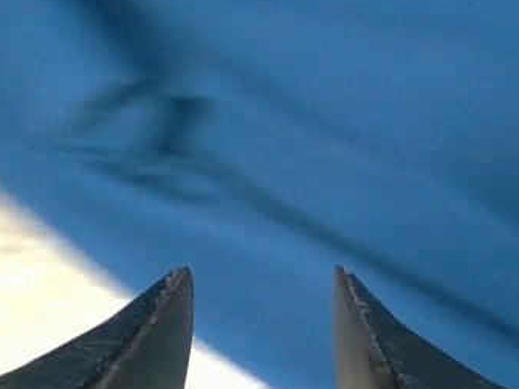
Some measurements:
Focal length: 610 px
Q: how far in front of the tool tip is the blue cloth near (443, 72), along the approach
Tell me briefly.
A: That'd be 7.2 cm.
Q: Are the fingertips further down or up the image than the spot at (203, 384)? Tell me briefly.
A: The fingertips are further up in the image.
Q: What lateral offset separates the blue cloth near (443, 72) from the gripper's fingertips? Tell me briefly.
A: 5.5 cm right, more or less.
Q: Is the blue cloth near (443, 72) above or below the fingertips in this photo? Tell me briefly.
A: In the photo, the blue cloth near (443, 72) is above the fingertips.
